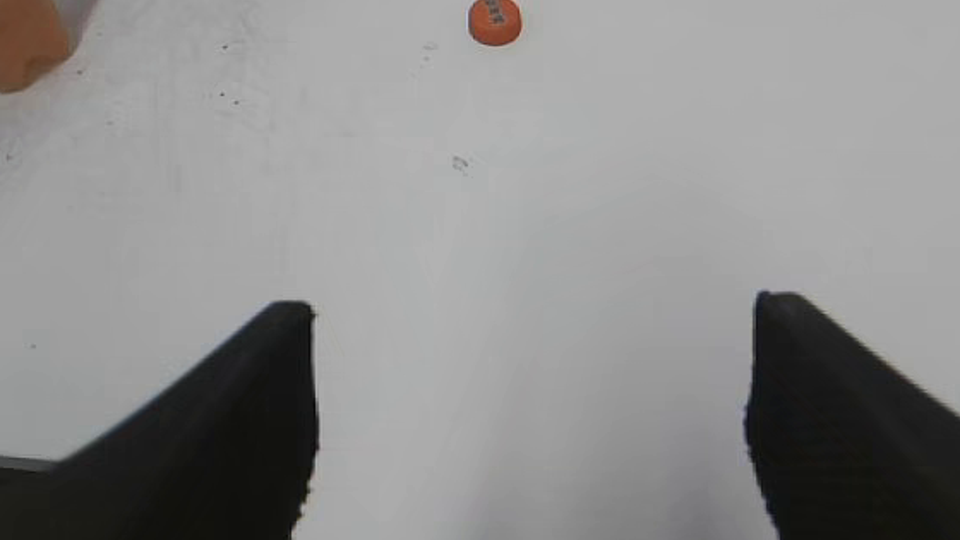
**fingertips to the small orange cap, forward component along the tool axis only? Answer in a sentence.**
In the pointing direction, the distance still to close between the jaws and the small orange cap is 14.1 inches.

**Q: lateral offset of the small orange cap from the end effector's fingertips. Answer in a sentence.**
The lateral offset of the small orange cap from the gripper fingertips is 0.7 inches to the left.

